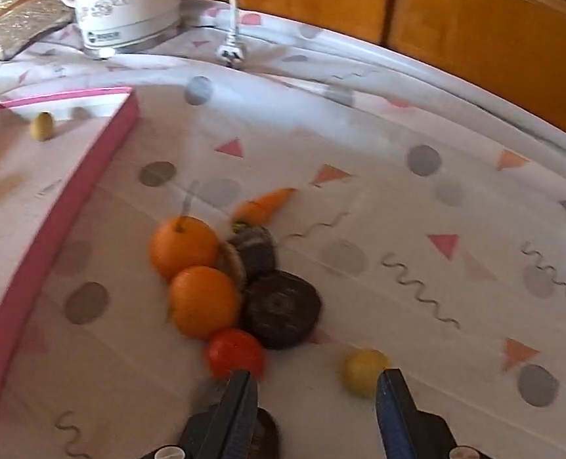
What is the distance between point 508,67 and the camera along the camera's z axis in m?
0.36

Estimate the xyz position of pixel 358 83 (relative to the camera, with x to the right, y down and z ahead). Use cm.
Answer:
(7.7, -15.6, 40.3)

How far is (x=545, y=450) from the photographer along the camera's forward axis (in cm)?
16.9

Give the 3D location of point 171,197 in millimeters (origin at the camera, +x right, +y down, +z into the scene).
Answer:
(-82, -25, 291)

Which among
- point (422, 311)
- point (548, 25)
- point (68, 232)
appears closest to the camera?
point (422, 311)

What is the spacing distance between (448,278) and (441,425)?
187mm

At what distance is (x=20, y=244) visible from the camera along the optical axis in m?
0.25

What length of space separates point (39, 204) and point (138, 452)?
21.2 cm

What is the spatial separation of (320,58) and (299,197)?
23.7 centimetres

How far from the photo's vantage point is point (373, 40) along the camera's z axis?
1.462ft

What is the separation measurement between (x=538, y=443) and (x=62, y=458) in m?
0.26

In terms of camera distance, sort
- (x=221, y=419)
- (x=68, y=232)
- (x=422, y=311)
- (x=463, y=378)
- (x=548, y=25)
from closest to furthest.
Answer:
(x=221, y=419)
(x=463, y=378)
(x=422, y=311)
(x=68, y=232)
(x=548, y=25)

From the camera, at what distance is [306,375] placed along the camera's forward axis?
206 millimetres

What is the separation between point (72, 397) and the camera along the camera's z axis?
0.18m

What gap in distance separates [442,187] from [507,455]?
8.34 inches

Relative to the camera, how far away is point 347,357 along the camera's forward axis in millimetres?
214

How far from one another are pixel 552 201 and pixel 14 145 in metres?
0.51

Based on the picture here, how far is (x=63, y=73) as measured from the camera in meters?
0.45

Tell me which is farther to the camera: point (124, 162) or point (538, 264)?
point (124, 162)

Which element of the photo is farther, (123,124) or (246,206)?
(123,124)

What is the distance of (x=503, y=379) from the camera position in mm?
202

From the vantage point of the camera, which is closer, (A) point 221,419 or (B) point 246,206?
(A) point 221,419

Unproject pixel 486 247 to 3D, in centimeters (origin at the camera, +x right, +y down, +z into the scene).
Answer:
(15.1, 1.1, 27.4)
